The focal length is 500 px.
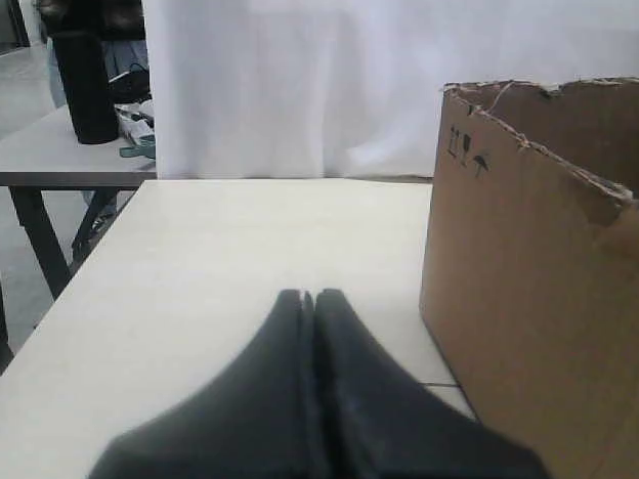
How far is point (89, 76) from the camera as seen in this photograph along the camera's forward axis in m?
0.825

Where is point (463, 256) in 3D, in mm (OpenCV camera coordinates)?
(94, 11, 333)

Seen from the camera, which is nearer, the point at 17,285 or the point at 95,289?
the point at 95,289

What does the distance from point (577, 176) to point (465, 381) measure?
0.196 metres

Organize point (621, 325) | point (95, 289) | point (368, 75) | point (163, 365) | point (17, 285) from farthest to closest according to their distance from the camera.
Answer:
point (17, 285) → point (368, 75) → point (95, 289) → point (163, 365) → point (621, 325)

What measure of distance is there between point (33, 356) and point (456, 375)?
0.333m

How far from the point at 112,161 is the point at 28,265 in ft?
4.716

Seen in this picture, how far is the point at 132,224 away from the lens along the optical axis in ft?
1.984

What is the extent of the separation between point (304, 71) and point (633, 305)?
1.669 ft

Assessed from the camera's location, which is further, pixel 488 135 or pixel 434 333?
pixel 434 333

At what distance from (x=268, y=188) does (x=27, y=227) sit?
49.3 cm

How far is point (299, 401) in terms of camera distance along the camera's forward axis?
0.234 ft

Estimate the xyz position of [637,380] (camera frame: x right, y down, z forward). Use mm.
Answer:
(119, 53, 194)

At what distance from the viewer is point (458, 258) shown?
1.120 ft

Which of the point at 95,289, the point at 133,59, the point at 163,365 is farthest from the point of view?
the point at 133,59

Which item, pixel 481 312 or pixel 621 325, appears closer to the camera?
pixel 621 325

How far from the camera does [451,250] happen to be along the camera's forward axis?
0.352 metres

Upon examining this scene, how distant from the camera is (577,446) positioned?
0.237m

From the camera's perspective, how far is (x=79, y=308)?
1.538 feet

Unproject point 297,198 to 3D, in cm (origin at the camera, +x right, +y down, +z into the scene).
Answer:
(-2.9, -5.4, 65.3)

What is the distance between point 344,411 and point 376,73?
1.978ft

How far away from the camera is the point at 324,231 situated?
57.5 centimetres

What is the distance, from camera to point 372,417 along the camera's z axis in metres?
0.067
